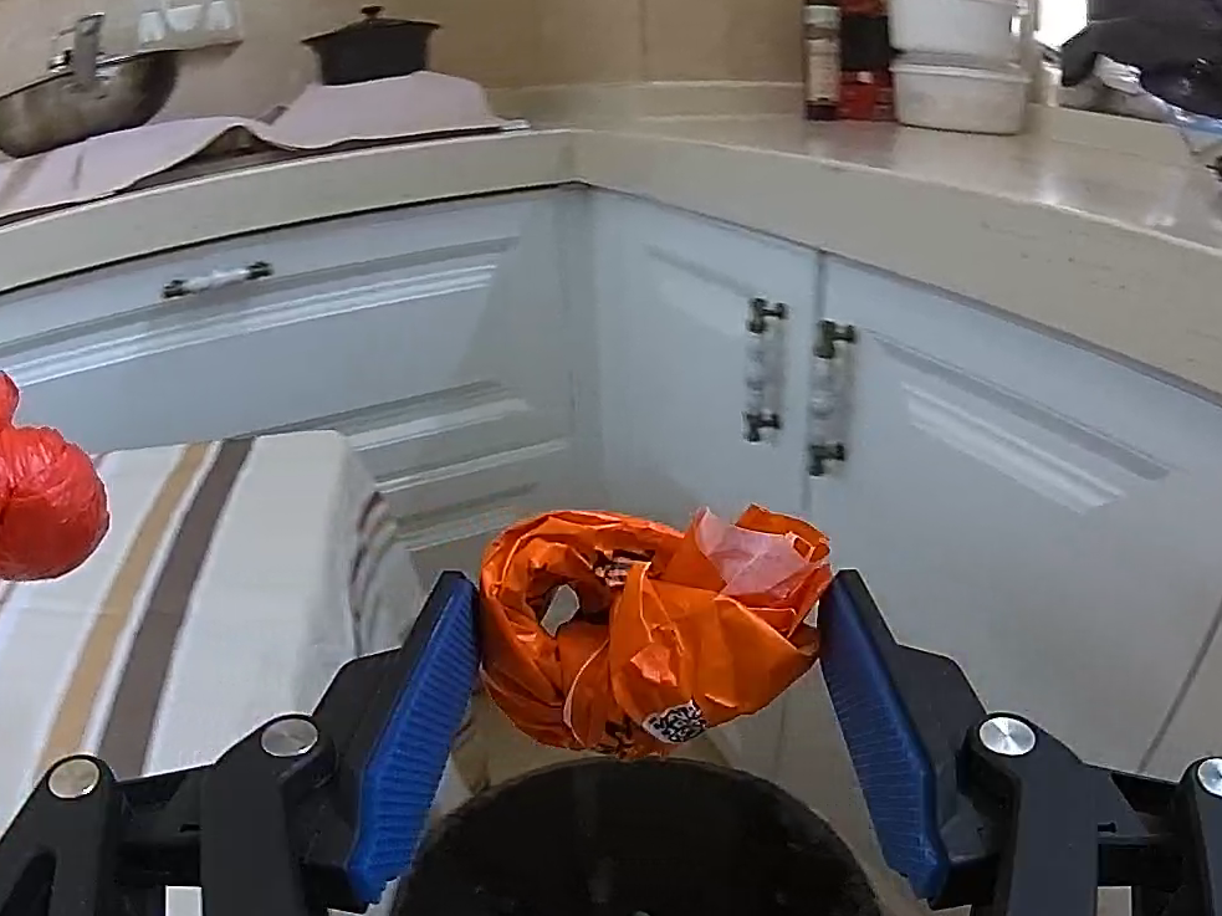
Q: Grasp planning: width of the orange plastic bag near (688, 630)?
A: 51 mm
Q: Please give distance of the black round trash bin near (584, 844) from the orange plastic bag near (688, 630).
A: 438 mm
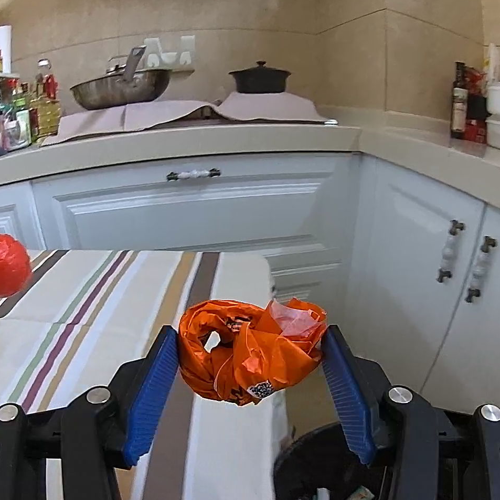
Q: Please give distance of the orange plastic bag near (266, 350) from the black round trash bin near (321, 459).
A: 409 mm
